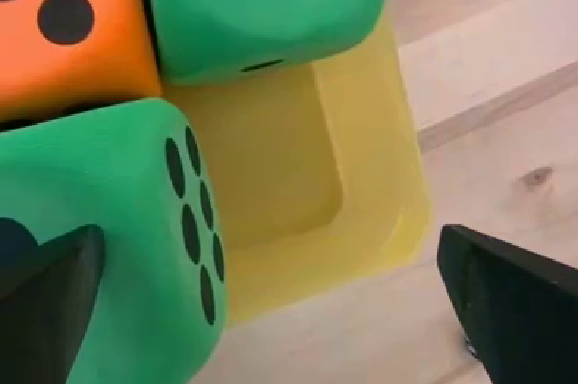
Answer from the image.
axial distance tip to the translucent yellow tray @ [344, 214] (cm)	11.7
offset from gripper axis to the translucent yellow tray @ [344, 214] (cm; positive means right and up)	(+4.6, -5.2)
